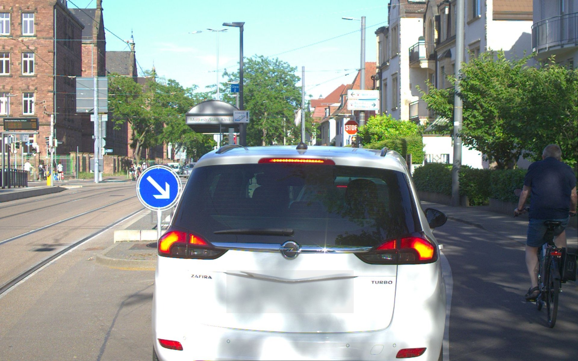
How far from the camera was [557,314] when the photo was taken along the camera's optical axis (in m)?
9.83

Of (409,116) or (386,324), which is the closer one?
(386,324)

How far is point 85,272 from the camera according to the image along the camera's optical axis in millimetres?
14132

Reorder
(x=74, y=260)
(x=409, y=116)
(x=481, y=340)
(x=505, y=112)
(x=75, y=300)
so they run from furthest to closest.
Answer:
(x=409, y=116), (x=505, y=112), (x=74, y=260), (x=75, y=300), (x=481, y=340)

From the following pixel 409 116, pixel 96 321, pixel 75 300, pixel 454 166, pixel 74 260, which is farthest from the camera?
pixel 409 116

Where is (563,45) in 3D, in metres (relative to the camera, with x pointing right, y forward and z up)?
(9.74, 36.35, 4.60)

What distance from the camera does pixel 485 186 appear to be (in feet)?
112

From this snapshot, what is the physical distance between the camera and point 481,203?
3433 cm

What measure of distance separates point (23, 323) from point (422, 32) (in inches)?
2327

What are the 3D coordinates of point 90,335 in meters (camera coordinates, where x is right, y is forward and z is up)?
(-1.73, 9.08, -1.39)

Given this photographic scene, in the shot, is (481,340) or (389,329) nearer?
(389,329)

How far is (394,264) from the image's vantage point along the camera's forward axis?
577 cm

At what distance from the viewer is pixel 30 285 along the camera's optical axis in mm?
12638

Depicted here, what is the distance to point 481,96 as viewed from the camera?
34361mm

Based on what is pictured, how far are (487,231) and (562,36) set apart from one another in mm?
16895

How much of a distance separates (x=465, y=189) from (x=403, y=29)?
36.8m

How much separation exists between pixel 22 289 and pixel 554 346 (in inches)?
254

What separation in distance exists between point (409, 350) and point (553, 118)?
76.6 feet

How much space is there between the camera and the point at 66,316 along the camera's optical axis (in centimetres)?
1028

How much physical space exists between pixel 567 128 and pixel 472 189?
6225 mm

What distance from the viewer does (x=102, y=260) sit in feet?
50.3

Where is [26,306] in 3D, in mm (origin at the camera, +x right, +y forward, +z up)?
(-2768, 10983, -1371)

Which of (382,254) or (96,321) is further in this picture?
(96,321)
